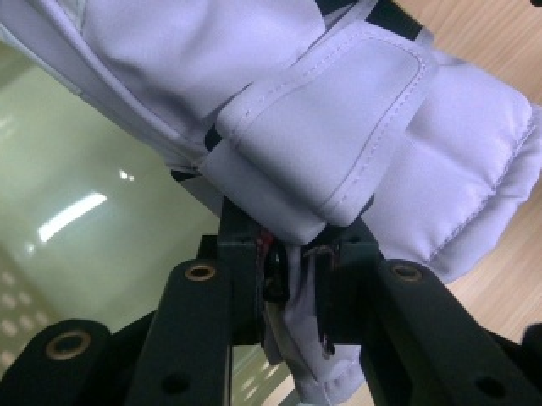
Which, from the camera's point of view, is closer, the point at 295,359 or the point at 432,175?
the point at 295,359

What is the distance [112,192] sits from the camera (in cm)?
22.7

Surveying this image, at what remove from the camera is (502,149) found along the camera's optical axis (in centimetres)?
10.1

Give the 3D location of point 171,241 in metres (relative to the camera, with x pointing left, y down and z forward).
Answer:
(0.062, 0.024, 0.227)

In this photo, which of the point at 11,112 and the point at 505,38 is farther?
the point at 505,38

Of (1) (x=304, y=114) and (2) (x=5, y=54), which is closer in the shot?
(1) (x=304, y=114)

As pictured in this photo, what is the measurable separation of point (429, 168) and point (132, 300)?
0.179 m

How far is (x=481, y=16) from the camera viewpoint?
30.1 cm

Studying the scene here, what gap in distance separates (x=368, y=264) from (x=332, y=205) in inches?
0.57

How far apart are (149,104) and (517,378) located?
0.085 m

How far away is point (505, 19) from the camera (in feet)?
0.998

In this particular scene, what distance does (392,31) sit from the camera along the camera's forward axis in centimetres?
10.1

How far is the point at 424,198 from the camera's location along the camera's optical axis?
0.333ft

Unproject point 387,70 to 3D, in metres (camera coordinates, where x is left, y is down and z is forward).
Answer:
(-0.027, -0.031, 0.089)

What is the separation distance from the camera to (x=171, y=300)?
0.203ft

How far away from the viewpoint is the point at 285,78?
81 mm

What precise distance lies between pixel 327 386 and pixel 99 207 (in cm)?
18.5

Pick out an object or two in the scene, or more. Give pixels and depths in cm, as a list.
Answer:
- fabric [327, 144]: 7.7 cm
